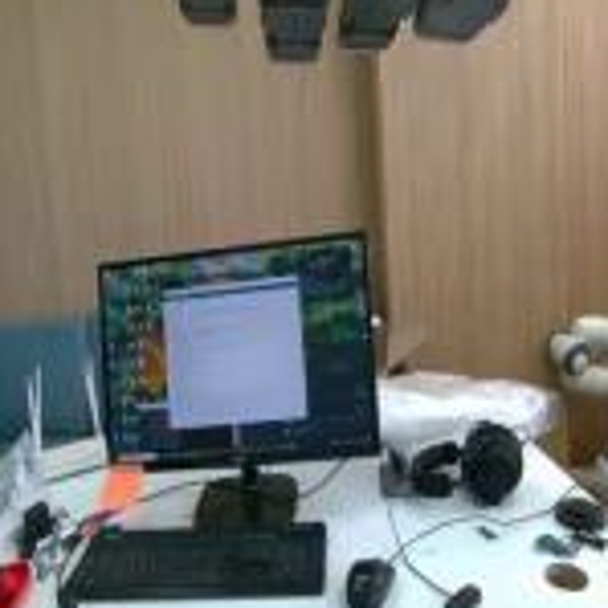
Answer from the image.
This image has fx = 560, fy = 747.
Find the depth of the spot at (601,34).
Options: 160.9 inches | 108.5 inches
108.5 inches

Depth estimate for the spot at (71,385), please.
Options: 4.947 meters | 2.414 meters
2.414 meters

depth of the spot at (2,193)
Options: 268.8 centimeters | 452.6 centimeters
268.8 centimeters

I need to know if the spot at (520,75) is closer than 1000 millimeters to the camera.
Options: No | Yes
No

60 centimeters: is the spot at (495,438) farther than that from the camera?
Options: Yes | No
Yes

